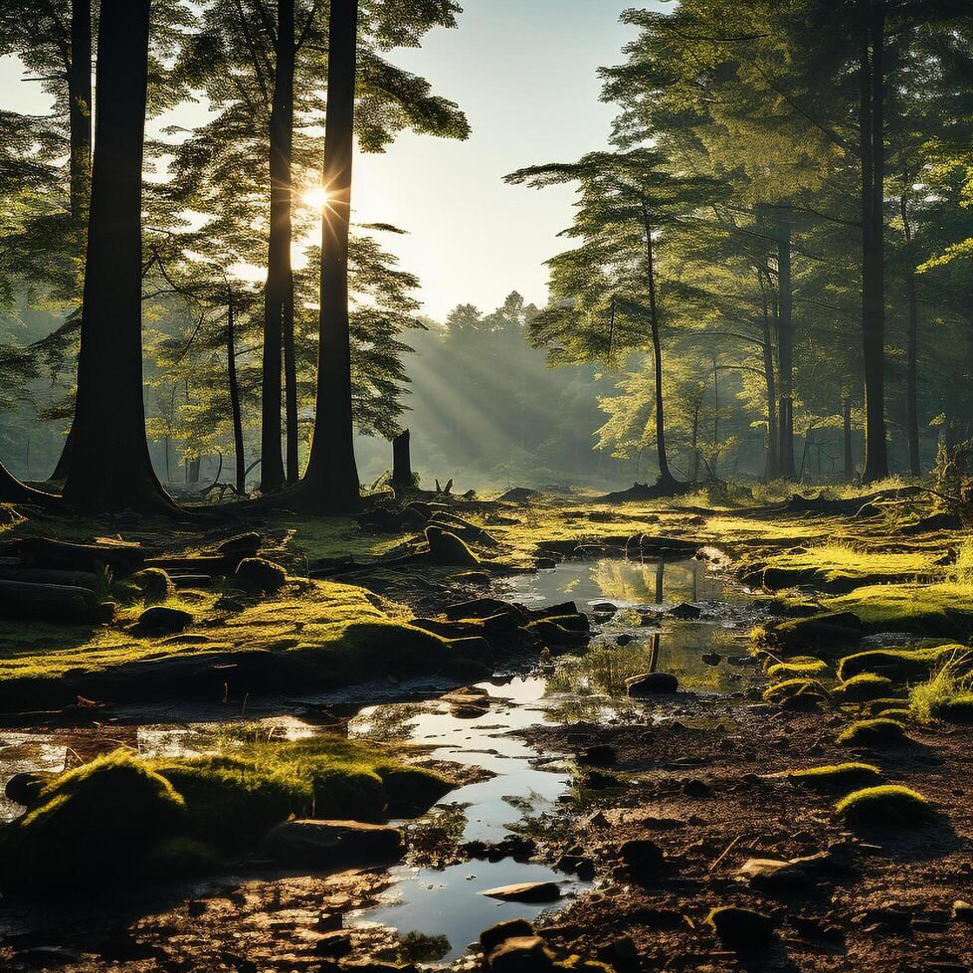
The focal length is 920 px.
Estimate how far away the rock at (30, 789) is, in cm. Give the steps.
Edges: (7, 781), (54, 781)
Actual size ≈ 22.2 cm
Apparent size = 54 - 7 = 47 px
Distance = focal length * actual size / apparent size = 920 * 22.2 / 47 = 434.6 cm
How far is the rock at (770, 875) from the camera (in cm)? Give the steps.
Edges: (738, 871), (811, 881)
Actual size ≈ 29.4 cm
Apparent size = sqrt((811 - 738)^2 + (881 - 871)^2) = 74 px
Distance = focal length * actual size / apparent size = 920 * 29.4 / 74 = 365.5 cm
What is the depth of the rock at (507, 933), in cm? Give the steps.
Edges: (478, 943), (531, 923)
Actual size ≈ 19.2 cm
Apparent size = sqrt((531 - 478)^2 + (943 - 923)^2) = 57 px
Distance = focal length * actual size / apparent size = 920 * 19.2 / 57 = 309.9 cm
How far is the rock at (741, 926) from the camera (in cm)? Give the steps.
Edges: (708, 923), (775, 925)
Actual size ≈ 23.1 cm
Apparent size = sqrt((775 - 708)^2 + (925 - 923)^2) = 67 px
Distance = focal length * actual size / apparent size = 920 * 23.1 / 67 = 317.2 cm
